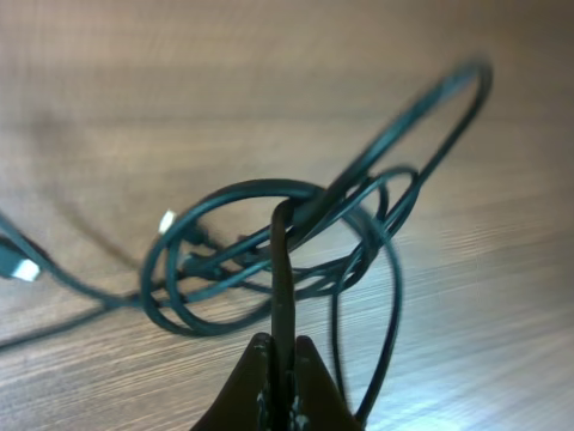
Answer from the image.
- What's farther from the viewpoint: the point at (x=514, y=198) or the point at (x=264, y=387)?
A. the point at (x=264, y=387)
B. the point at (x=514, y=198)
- B
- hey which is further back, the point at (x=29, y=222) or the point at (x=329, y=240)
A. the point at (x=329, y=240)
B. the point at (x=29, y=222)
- A
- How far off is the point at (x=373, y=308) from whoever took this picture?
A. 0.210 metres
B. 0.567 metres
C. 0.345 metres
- C
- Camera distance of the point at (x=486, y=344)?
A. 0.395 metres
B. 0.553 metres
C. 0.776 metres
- A
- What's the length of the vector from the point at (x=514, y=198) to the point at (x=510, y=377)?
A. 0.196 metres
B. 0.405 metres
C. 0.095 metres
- A
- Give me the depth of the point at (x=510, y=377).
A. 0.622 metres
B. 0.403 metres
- B
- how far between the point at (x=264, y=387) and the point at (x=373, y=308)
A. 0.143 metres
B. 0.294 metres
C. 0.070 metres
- B
